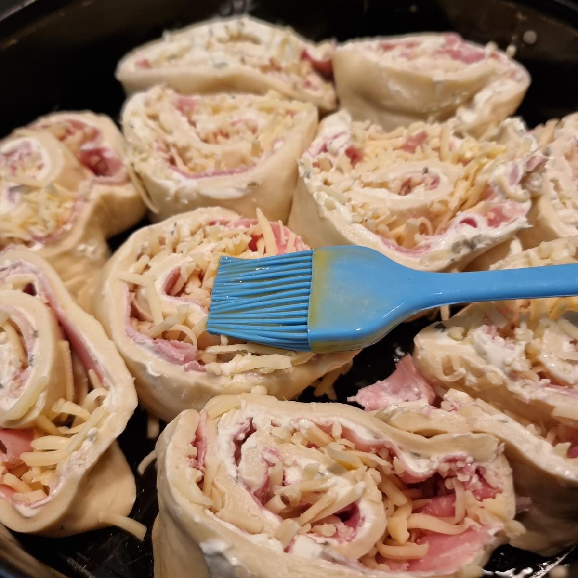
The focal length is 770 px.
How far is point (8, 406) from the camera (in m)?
0.243
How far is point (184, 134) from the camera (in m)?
0.307
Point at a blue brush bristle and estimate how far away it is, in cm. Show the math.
Location: (263, 299)
Endpoints: (211, 305), (309, 295)
Span in pixels = sqrt((309 - 211)**2 + (305 - 295)**2) = 99 px
Physical span ~ 3.2 cm
Distance = focal length * physical span / span in pixels = 770 * 3.2 / 99 = 24.9 cm
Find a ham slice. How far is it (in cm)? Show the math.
Location: (396, 387)
Endpoints: (348, 400), (426, 379)
Span in pixels = sqrt((426 - 348)**2 + (400 - 379)**2) = 81 px
Physical span ~ 2.7 cm
Distance = focal length * physical span / span in pixels = 770 * 2.7 / 81 = 25.7 cm
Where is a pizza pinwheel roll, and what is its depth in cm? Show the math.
Location: (178, 314)
Endpoints: (134, 233), (280, 397)
Span in pixels = sqrt((280 - 134)**2 + (397 - 233)**2) = 220 px
Physical span ~ 7.5 cm
Distance = focal length * physical span / span in pixels = 770 * 7.5 / 220 = 26.2 cm
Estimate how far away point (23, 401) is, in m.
0.241
